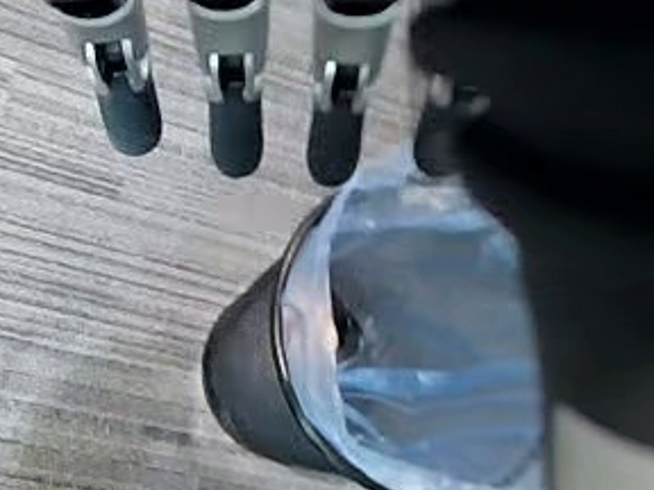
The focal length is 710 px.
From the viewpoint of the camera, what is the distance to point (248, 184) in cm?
68.8

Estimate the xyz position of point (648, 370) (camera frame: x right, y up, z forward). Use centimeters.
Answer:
(2.8, -1.1, 6.0)

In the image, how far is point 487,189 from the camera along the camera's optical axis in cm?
6.5

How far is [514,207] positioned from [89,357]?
590 millimetres

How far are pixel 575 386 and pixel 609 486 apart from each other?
0.034 ft

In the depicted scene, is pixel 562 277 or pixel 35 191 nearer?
pixel 562 277

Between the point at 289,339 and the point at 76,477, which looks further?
the point at 76,477

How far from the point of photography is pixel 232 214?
67.6 centimetres

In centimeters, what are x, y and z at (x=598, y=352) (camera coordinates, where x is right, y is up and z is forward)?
(2.4, -1.0, 6.3)

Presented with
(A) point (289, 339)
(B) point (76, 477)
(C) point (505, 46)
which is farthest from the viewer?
(B) point (76, 477)

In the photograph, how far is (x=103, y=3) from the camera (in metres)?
0.13

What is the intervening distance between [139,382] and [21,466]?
0.362 ft

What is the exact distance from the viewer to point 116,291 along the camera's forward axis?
0.62m

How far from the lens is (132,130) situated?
0.614ft

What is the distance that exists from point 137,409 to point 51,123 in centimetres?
26.3

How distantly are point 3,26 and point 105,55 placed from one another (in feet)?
1.83

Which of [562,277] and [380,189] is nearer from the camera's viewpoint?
[562,277]

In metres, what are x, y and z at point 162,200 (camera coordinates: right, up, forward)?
(-0.151, 0.040, 0.654)

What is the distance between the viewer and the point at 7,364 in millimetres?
581

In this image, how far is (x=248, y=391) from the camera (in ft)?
1.73

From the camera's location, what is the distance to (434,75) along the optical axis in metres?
0.07

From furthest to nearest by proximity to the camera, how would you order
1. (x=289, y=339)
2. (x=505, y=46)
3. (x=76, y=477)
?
(x=76, y=477), (x=289, y=339), (x=505, y=46)

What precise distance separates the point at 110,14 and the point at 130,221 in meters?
0.52
